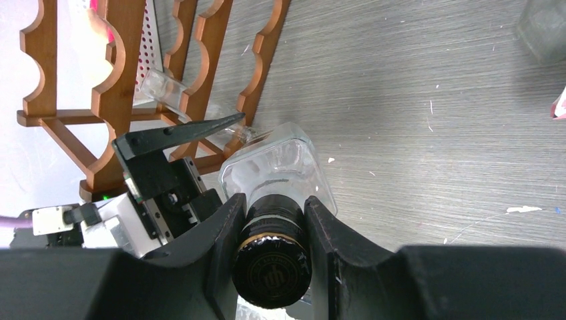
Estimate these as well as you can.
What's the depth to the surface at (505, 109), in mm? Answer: About 310 millimeters.
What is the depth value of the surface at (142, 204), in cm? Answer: About 25.7 centimeters.
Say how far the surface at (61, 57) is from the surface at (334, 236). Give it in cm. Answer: About 85.7 centimeters.
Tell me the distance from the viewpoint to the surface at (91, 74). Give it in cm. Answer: About 66.1 centimeters.
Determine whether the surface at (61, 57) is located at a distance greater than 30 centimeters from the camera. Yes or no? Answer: Yes.
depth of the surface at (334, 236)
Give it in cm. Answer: About 8.8 centimeters.
